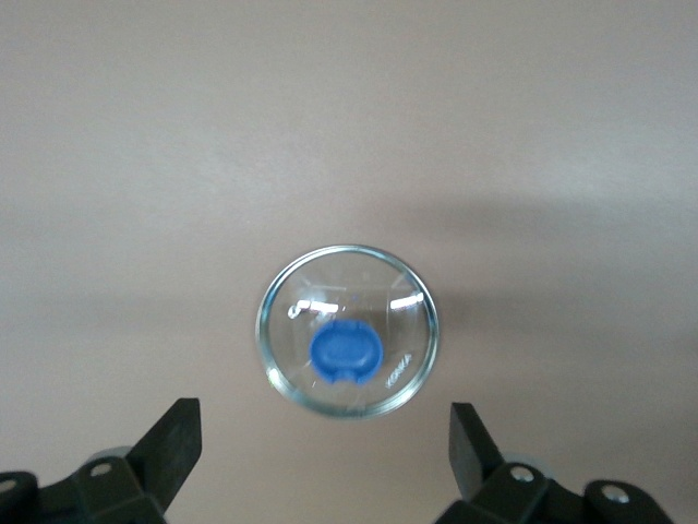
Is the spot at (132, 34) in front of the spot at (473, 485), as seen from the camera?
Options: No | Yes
No
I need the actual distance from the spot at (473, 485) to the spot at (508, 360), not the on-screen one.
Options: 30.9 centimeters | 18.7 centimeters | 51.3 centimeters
30.9 centimeters
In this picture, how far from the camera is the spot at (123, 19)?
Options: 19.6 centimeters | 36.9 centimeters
36.9 centimeters
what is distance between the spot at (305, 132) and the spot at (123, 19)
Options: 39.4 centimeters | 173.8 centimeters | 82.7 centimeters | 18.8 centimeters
18.8 centimeters
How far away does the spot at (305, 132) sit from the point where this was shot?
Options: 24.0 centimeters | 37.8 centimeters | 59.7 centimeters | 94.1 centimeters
37.8 centimeters
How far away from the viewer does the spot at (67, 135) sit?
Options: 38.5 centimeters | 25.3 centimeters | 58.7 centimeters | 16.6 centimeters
38.5 centimeters
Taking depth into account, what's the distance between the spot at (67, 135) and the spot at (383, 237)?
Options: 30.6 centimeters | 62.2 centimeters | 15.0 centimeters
30.6 centimeters
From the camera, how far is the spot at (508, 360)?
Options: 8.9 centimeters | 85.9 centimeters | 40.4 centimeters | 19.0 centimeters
40.4 centimeters
